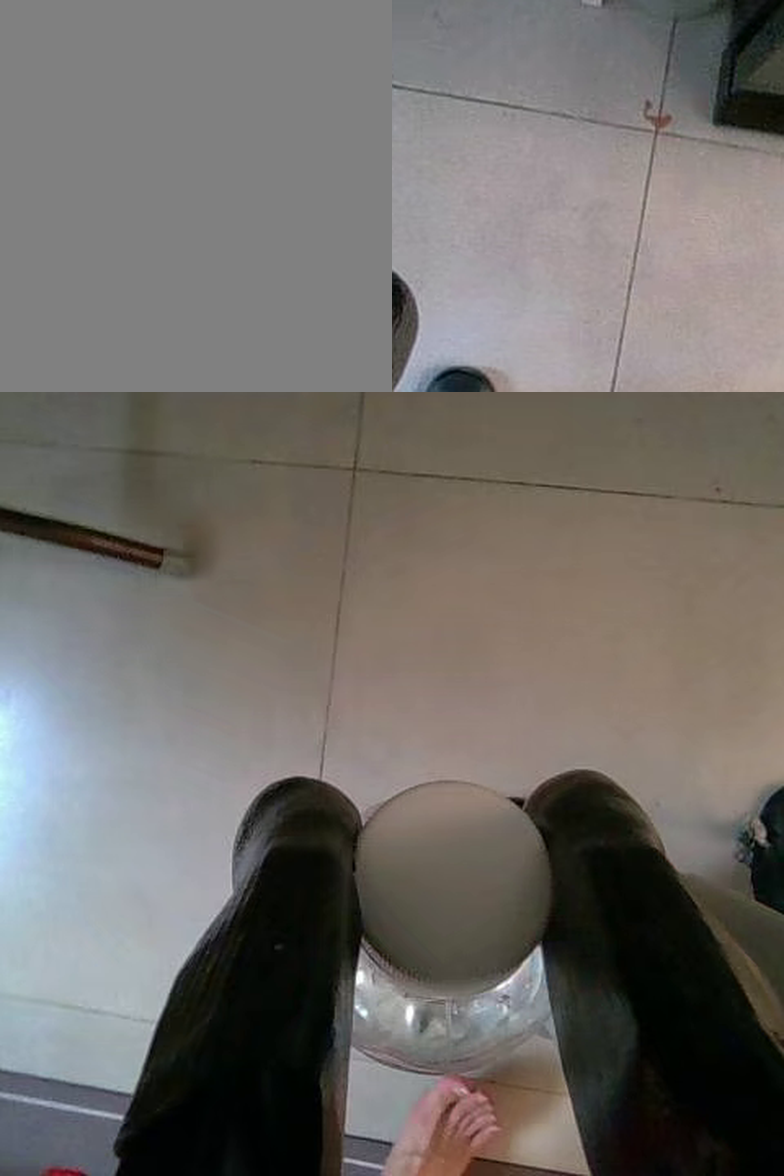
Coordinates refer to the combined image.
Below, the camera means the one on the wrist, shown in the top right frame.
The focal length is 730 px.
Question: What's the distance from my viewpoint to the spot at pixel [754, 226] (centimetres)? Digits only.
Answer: 70.0

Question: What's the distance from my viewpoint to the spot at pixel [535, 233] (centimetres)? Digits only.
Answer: 68.1

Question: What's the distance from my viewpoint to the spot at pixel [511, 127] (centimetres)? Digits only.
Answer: 68.7

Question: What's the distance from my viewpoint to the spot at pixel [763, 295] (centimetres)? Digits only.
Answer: 69.5

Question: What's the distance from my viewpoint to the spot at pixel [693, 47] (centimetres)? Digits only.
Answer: 70.5

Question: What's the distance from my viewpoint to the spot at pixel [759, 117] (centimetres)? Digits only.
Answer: 65.7

